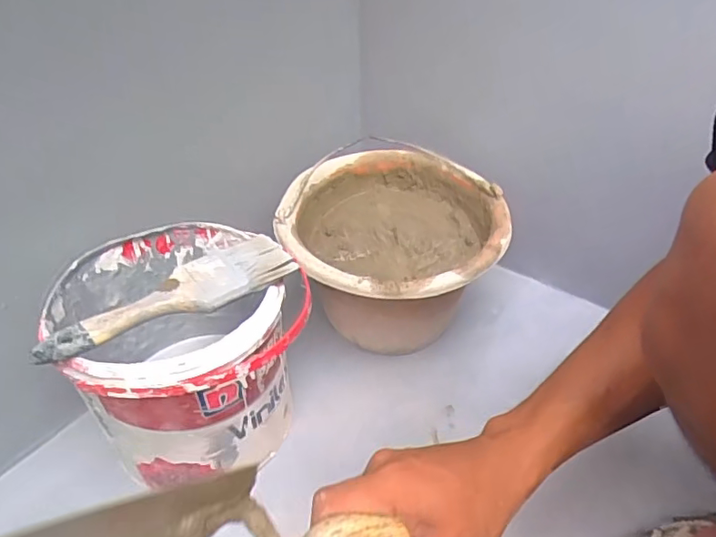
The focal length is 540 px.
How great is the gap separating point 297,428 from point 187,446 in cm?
12.7

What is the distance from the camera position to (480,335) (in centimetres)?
66.2

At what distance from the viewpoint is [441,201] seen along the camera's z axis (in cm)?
66.8

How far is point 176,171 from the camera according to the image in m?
0.602

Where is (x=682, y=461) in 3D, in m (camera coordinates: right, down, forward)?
(0.311, 0.185, 0.497)

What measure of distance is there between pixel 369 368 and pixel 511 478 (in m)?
0.295

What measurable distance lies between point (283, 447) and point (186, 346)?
164mm

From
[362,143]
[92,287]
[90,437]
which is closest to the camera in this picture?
[92,287]

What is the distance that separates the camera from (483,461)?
1.098 ft

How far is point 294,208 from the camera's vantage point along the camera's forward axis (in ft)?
1.916

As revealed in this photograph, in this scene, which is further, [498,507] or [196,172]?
[196,172]

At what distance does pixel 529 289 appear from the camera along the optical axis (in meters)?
0.707

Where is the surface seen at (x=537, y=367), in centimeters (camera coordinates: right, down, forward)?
(21.5, 11.8, 63.4)

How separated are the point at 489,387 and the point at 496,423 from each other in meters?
0.246

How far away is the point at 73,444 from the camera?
1.827 ft

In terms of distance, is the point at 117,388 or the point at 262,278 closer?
the point at 117,388

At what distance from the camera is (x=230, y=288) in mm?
437

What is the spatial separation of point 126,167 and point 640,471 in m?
0.595

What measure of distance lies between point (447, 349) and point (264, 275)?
286 millimetres

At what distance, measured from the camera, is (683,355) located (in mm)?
189

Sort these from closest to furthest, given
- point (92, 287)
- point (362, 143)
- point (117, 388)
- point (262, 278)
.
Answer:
point (117, 388) → point (262, 278) → point (92, 287) → point (362, 143)

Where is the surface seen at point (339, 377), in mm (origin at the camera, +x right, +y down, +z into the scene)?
(-19, 120, 600)

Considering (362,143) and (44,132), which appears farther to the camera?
(362,143)
